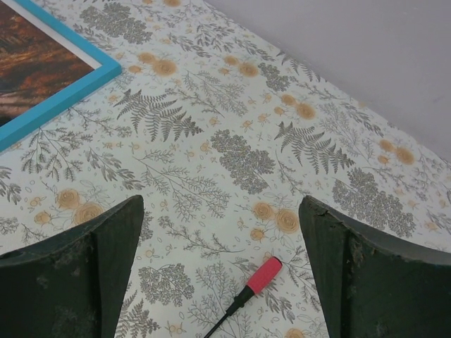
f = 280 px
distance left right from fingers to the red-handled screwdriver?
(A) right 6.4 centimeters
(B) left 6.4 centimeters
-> (A)
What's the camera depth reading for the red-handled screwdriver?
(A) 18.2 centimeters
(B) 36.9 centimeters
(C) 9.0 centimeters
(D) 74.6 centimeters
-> (B)
